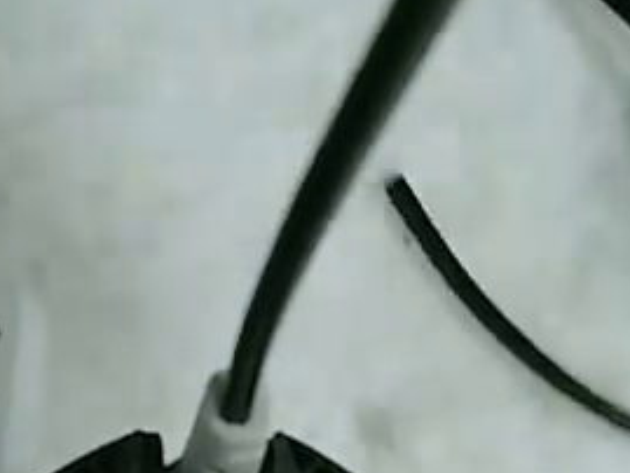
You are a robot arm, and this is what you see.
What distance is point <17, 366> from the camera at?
Looks like 17.1cm.
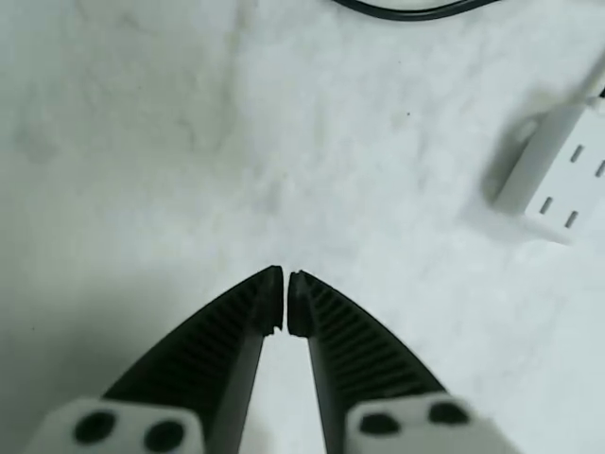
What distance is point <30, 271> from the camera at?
Looks like 17.7cm.
